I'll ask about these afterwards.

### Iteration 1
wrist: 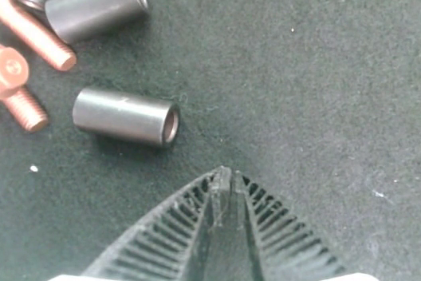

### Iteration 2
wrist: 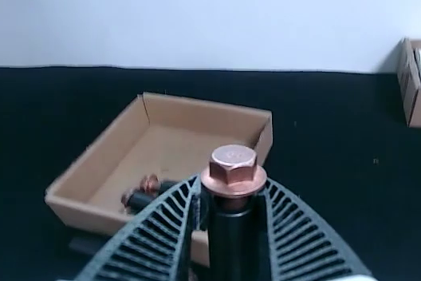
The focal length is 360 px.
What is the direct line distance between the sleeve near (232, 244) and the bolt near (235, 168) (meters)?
Best guess: 0.03 m.
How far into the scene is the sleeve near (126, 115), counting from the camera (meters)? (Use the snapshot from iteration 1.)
Close to 0.13 m.
